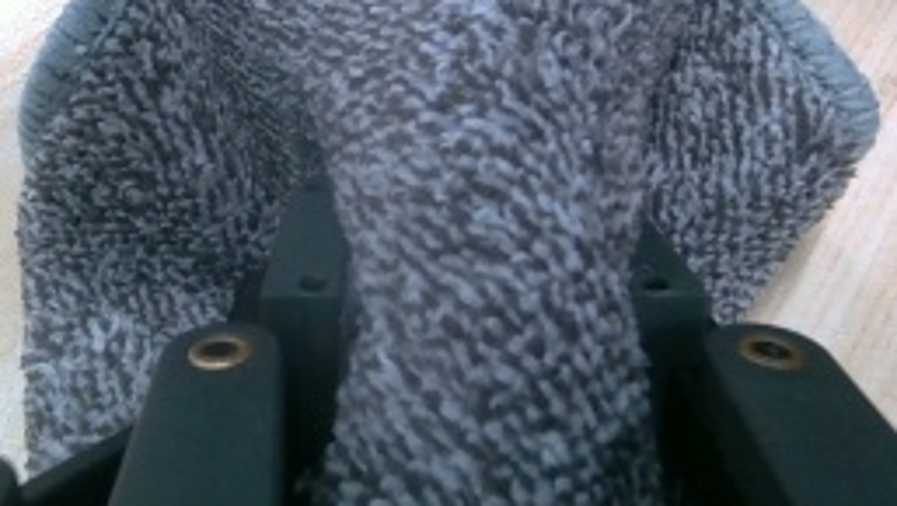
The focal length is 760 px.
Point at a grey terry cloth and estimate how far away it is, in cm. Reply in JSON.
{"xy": [490, 29], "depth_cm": 8.0}
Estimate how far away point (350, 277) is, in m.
0.080
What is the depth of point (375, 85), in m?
0.082
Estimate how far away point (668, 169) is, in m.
0.098
